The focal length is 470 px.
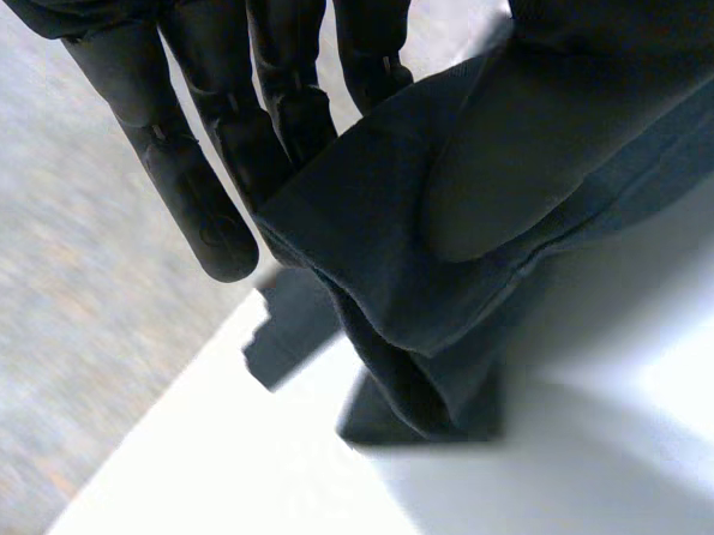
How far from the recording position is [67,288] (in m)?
0.523

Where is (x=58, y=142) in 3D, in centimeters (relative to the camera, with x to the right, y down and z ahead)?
(-32.4, -13.6, 50.6)

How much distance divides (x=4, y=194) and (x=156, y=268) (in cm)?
16.9

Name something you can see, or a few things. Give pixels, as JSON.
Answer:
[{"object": "cloth", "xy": [389, 246]}]

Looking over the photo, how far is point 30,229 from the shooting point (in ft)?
1.651

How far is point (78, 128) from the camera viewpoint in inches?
20.17

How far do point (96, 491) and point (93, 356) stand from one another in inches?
5.88

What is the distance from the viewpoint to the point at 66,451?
0.536 metres

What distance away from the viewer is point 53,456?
531 mm

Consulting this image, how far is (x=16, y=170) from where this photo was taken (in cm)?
49.3

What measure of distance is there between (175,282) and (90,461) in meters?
0.232

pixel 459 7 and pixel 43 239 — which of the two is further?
pixel 459 7

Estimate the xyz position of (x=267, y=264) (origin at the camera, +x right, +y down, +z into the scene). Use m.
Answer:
(-0.116, -0.004, 0.606)

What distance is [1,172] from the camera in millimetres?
488

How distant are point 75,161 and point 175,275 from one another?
165 millimetres

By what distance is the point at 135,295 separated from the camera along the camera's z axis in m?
0.552

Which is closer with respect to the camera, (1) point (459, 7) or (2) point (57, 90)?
(2) point (57, 90)
